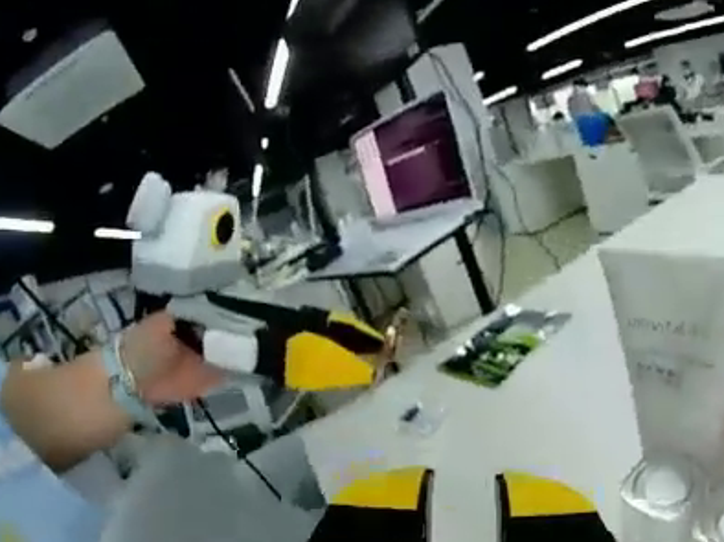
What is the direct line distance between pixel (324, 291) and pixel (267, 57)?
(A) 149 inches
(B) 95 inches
(B)

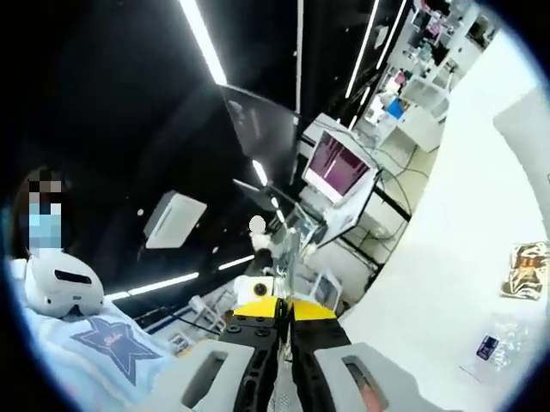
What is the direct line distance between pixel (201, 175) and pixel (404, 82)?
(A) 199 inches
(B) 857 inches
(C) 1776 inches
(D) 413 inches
(A)

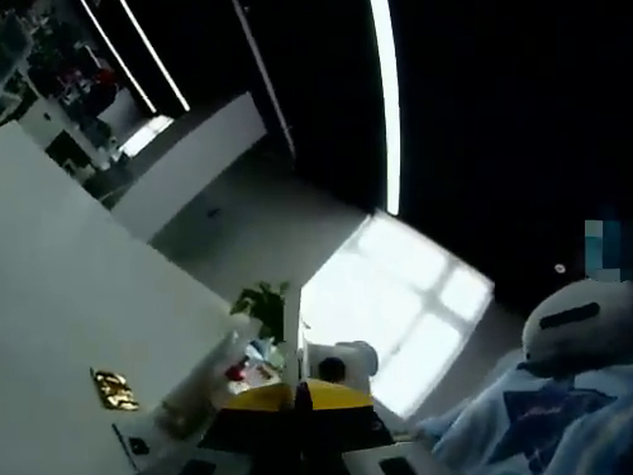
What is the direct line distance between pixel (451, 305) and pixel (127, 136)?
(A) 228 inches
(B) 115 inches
(A)

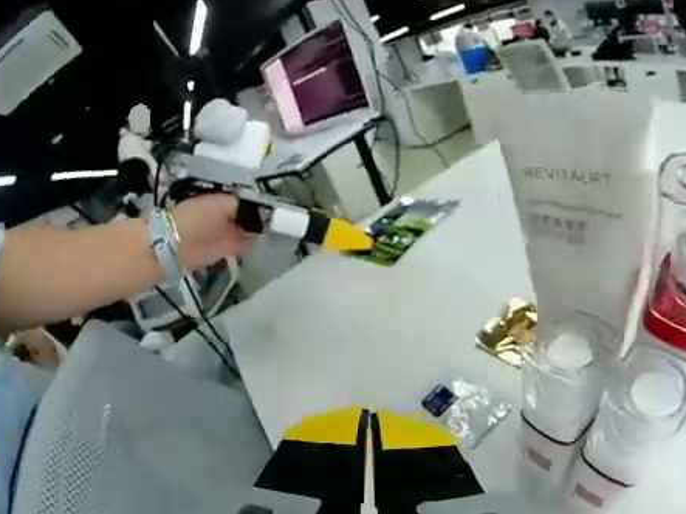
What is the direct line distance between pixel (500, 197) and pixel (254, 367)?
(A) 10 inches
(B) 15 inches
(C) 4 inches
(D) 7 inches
(B)

